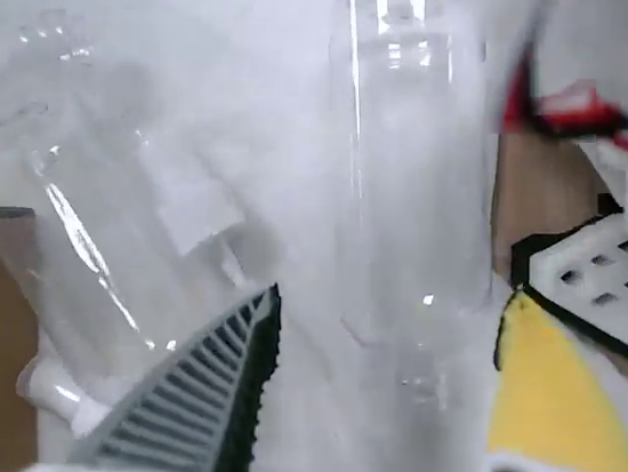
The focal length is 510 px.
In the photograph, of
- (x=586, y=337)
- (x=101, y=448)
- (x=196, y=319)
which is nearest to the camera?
(x=101, y=448)

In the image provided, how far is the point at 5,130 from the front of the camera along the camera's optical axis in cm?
19.9

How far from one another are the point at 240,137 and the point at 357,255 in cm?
5.8

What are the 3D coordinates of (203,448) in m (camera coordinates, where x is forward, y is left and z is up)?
(0.086, 0.018, -0.035)

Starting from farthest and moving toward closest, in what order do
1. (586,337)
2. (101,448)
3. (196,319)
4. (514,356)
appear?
(196,319) > (586,337) > (514,356) > (101,448)

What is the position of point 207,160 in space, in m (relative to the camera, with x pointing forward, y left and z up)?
(0.182, 0.038, 0.027)

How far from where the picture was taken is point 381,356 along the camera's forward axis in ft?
0.561

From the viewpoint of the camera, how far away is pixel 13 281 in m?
0.193

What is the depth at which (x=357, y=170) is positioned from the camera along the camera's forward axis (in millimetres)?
172

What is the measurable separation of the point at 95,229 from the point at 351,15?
4.69 inches

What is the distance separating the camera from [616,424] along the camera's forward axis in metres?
0.089

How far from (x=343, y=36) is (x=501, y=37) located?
2.02 inches

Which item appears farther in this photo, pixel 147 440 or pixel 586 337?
pixel 586 337

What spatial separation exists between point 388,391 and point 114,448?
0.344 feet

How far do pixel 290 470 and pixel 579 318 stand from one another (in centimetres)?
10.5

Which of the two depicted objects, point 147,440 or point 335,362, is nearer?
point 147,440

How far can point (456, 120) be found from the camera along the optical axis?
165 millimetres

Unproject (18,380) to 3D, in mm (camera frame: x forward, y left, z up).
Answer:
(194, 109, -53)

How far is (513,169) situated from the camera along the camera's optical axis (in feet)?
0.520

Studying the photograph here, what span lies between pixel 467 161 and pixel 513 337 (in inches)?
2.73

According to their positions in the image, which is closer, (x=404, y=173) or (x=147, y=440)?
(x=147, y=440)

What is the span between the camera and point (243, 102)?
181 mm

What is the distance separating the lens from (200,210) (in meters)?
0.181
